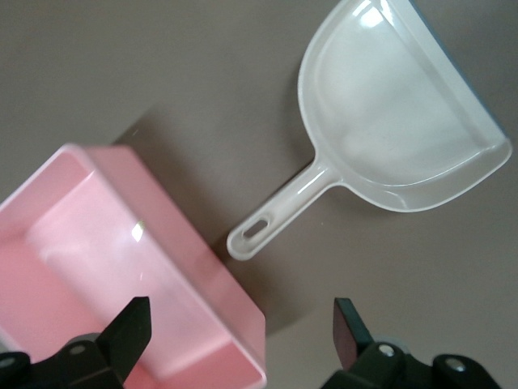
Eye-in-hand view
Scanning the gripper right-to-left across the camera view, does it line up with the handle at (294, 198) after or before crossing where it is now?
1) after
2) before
2
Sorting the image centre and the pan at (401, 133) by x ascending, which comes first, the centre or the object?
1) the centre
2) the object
1
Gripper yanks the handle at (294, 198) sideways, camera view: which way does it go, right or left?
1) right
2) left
2
